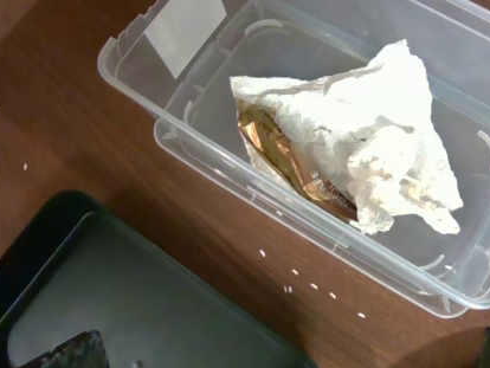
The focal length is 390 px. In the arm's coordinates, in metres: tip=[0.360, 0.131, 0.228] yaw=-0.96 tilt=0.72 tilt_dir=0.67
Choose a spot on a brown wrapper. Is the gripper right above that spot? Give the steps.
Brown wrapper: at (262, 131)
Spot straight below the gripper: (307, 326)
Offset right in the picture ~ -0.040 m
Offset up in the picture ~ 0.164 m
Picture right, in the arm's axes = (cos(yaw), sin(yaw)) = (cos(-0.96), sin(-0.96)) = (0.574, -0.819)
Picture up, in the arm's axes = (-sin(yaw), cos(yaw)) = (0.819, 0.574)
Move = offset right * picture right + offset up * picture up = -0.040 * (0.574, -0.819) + 0.164 * (0.819, 0.574) = (0.111, 0.127) m
Target = tip + move = (0.360, 0.131) + (0.111, 0.127) = (0.471, 0.258) m
Distance to move = sqrt(0.111**2 + 0.127**2) = 0.169 m
Lined up (within 0.02 m)? 0.169 >= 0.02, so no
